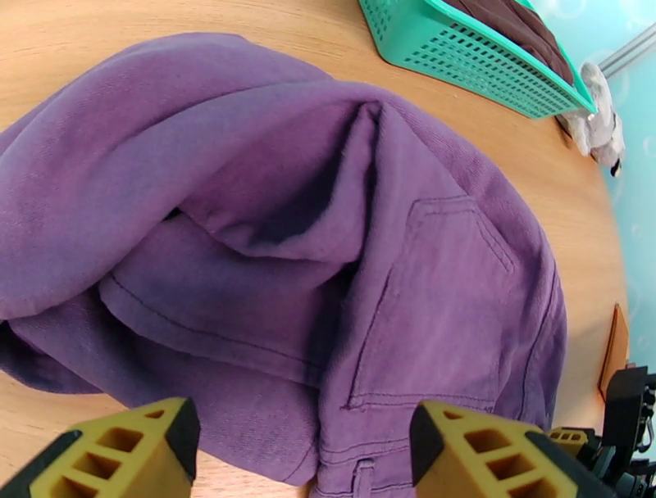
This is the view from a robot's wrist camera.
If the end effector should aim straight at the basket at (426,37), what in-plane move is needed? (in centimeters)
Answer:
10.0 right, then 13.8 up
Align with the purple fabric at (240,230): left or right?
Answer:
left
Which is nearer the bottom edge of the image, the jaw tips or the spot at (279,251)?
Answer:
the jaw tips
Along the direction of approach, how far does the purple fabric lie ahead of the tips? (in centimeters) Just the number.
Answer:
9.5
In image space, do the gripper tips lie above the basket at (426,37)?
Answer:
no
